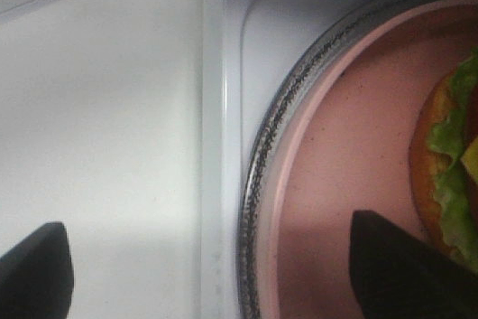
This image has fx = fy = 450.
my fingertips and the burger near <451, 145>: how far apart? 4.0 in
